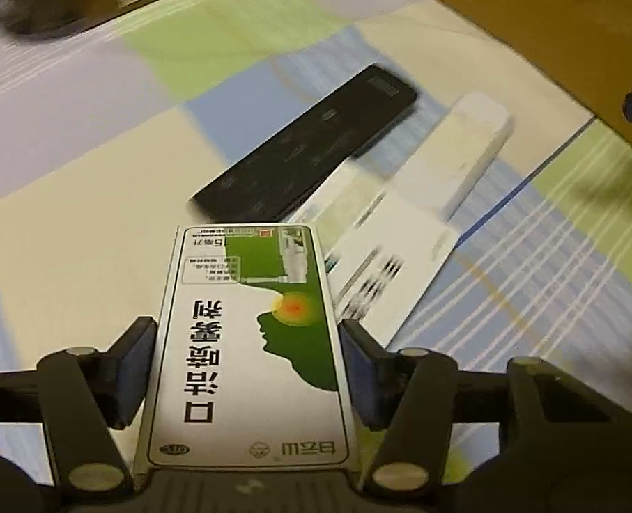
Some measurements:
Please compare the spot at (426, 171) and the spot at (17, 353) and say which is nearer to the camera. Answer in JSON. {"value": "spot at (17, 353)"}
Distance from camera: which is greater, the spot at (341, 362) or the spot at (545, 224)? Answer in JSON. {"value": "spot at (545, 224)"}
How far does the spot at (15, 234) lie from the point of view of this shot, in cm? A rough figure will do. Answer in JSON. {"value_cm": 25}
